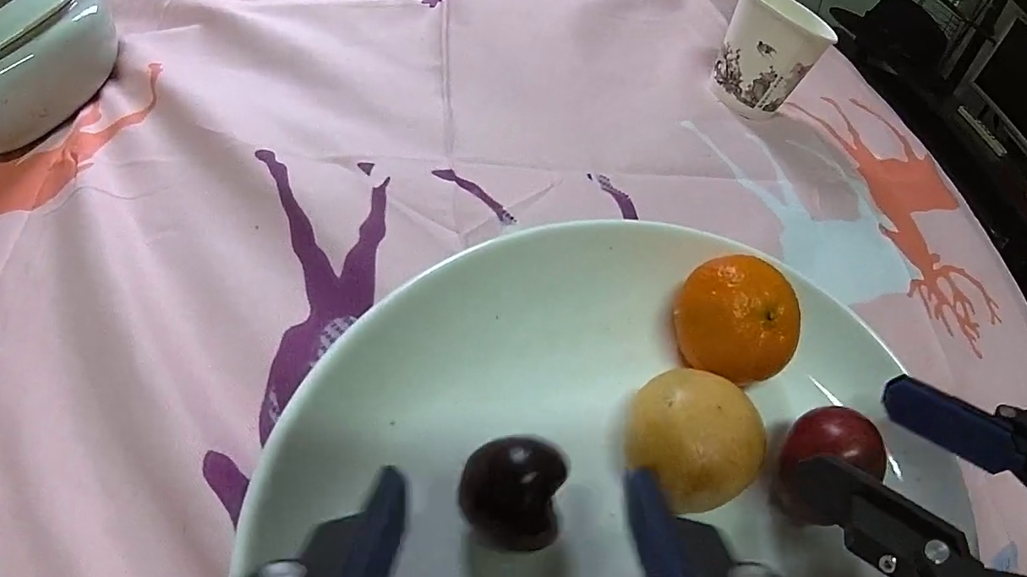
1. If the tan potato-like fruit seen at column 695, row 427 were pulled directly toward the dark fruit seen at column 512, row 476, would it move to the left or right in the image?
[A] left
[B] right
[A]
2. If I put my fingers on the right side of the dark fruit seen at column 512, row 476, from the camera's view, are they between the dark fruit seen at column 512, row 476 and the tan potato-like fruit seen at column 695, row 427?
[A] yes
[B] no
[A]
